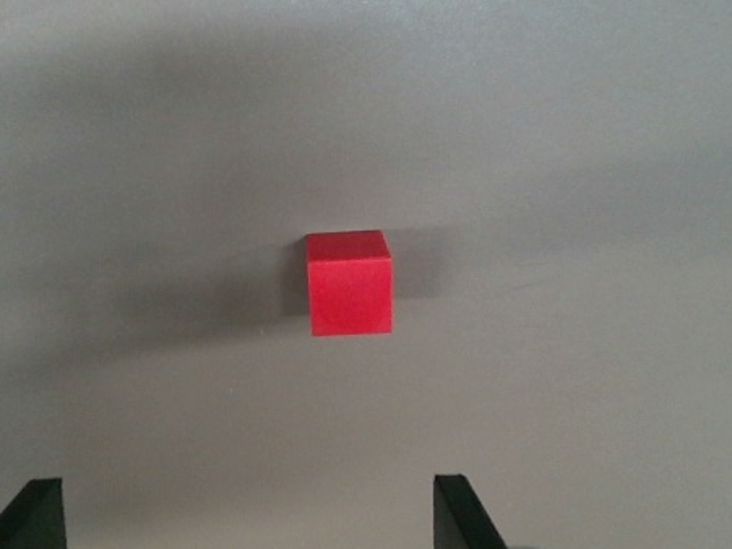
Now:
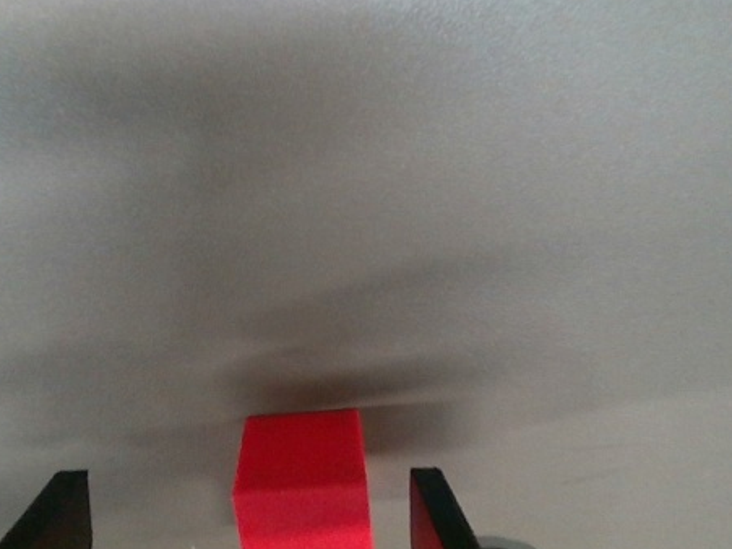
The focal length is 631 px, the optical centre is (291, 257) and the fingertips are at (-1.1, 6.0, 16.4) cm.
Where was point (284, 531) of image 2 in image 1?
[338, 288]
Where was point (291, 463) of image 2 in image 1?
[342, 250]
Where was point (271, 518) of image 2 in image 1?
[330, 279]
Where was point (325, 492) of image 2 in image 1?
[365, 262]
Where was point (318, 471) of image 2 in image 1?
[361, 254]
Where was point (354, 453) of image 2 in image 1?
[383, 248]
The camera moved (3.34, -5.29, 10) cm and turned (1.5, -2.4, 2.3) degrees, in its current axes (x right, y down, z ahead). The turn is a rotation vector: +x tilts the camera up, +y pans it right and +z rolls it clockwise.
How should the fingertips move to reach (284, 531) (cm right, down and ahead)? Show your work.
In image 1: (338, 288)
Lens distortion: small
Corrected for the turn = (338, 288) rotated by (-1.5, 2.4, -2.3) degrees = (366, 302)
Disparity in y = 302 - 531 = -229 px
Pixels from centre = 302 - 257 = 45 px
Depth = (focal length * move down - pixels from centre * move ahead) / disparity = (631 * (-5.29) - 45 * 10) / (-229) = (-3337.99 - 450) / (-229) = -3787.99 / (-229) = 16.5 cm
Right of the camera = (x - centre x) * depth / focal length = (284 - 291) * 16.5 / 631 = -0.2 cm
Down from the camera = (y - centre y) * depth / focal length = (531 - 257) * 16.5 / 631 = 7.2 cm
Offset = (right, down, depth) - fingertips = (-0.2, 7.2, 16.5) - (-1.1, 6.0, 16.4) = (0.9, 1.2, 0.1) cm
If I closed now, would that point be between the fingertips? maybe
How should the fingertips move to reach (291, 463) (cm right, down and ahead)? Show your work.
In image 1: (342, 250)
Lens distortion: small
Corrected for the turn = (342, 250) rotated by (-1.5, 2.4, -2.3) degrees = (369, 264)
Disparity in y = 264 - 463 = -199 px
Pixels from centre = 264 - 257 = 7 px
Depth = (focal length * move down - pixels from centre * move ahead) / disparity = (631 * (-5.29) - 7 * 10) / (-199) = (-3337.99 - 70) / (-199) = -3407.99 / (-199) = 17.1 cm
Right of the camera = (x - centre x) * depth / focal length = (291 - 291) * 17.1 / 631 = 0.0 cm
Down from the camera = (y - centre y) * depth / focal length = (463 - 257) * 17.1 / 631 = 5.6 cm
Offset = (right, down, depth) - fingertips = (0.0, 5.6, 17.1) - (-1.1, 6.0, 16.4) = (1.1, -0.4, 0.7) cm
If I closed now, would that point be between the fingertips? maybe
